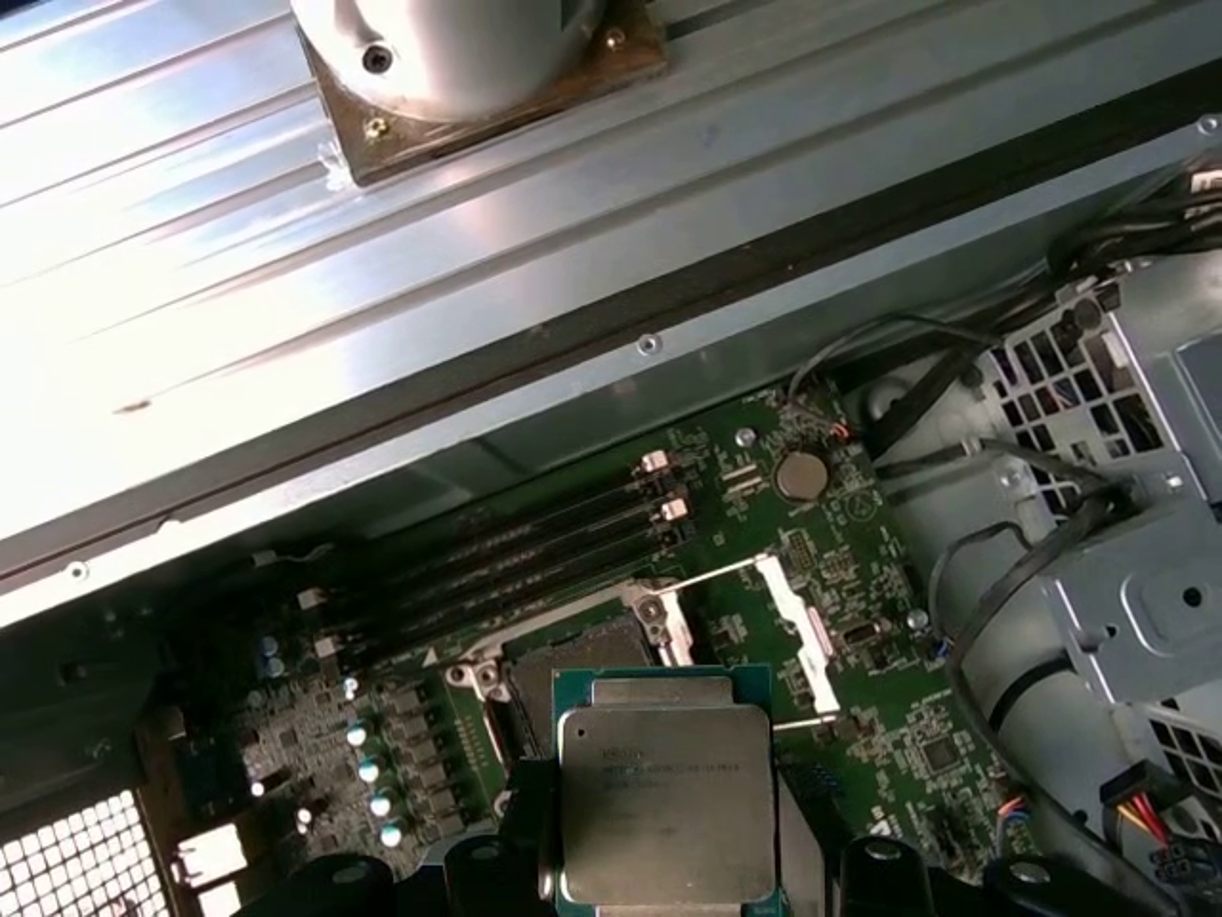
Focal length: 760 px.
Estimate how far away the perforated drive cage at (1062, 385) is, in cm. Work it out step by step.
Physical span ≈ 5.5 cm
Opposite edges: (1034, 325), (1100, 466)
Span in pixels = √((1100 - 1034)² + (466 - 325)²) = 156 px
Distance from the camera = focal length × physical span / span in pixels = 760 × 5.5 / 156 = 26.8 cm
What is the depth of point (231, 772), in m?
0.305
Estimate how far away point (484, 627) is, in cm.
30.9
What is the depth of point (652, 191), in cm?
32.6
